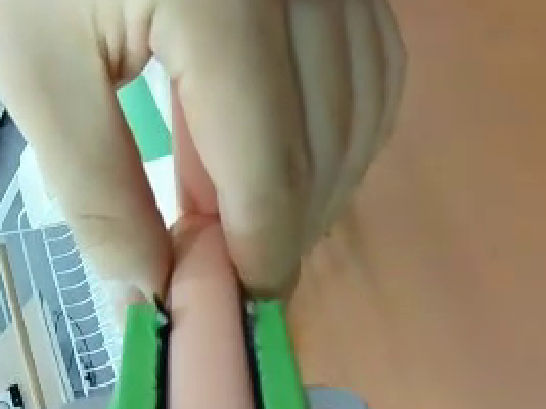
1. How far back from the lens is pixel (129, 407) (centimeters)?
about 11.7 cm
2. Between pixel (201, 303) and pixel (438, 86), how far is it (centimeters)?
about 37.3 cm
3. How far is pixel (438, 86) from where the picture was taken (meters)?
about 0.482 m
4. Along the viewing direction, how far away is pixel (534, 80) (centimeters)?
about 41.7 cm
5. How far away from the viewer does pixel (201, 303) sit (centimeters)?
about 14.4 cm
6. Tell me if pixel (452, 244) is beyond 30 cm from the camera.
yes
